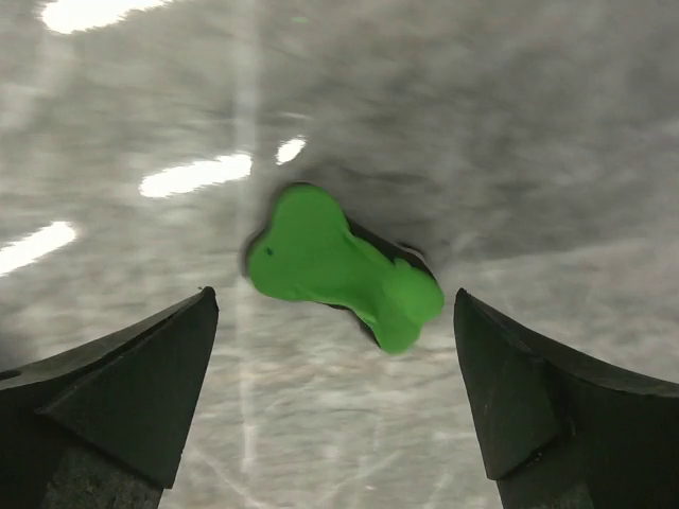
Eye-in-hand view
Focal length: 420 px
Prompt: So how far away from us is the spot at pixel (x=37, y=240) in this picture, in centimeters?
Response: Roughly 17.2 centimeters.

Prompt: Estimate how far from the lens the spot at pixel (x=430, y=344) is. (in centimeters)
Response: About 19.3 centimeters from the camera.

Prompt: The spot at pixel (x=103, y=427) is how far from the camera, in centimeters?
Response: It's about 8.2 centimeters away.

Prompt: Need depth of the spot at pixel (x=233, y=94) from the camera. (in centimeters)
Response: About 13.2 centimeters.

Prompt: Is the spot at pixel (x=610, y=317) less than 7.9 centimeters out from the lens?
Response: No

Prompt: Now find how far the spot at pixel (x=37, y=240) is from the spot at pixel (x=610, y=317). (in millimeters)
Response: About 244 millimeters, straight-line.

